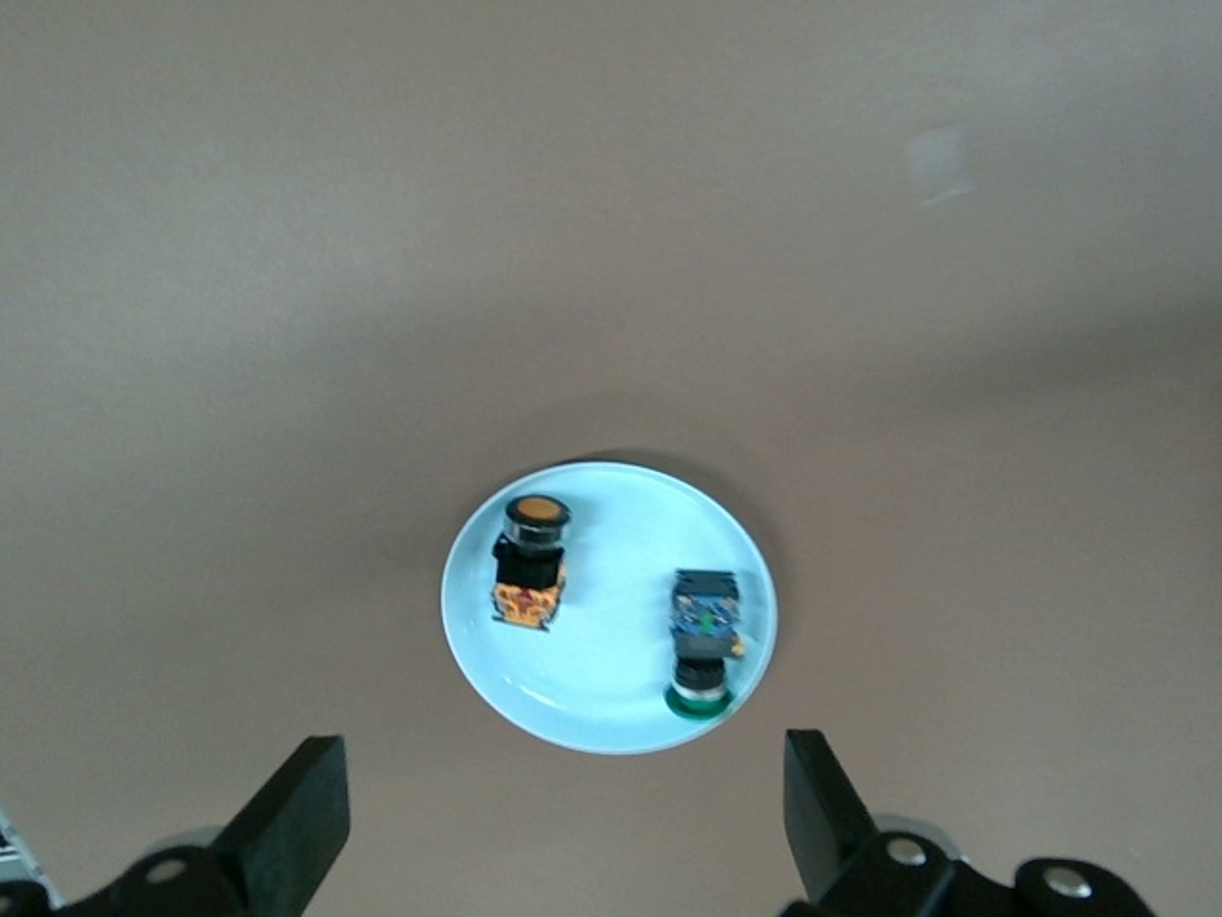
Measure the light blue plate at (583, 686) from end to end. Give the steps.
Physical span ≈ 18.4 cm
Opposite edges: (443, 608), (776, 608)
Span in pixels = 776 - 443 = 333 px
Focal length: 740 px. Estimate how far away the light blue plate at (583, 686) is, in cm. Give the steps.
Distance = focal length · physical span / span in pixels = 740 · 18.4 / 333 = 40.9 cm
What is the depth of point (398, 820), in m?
0.500
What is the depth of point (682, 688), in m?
0.408
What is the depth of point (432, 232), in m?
0.363
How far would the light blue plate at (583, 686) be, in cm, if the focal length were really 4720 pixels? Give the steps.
Distance = focal length · physical span / span in pixels = 4720 · 18.4 / 333 = 260.8 cm
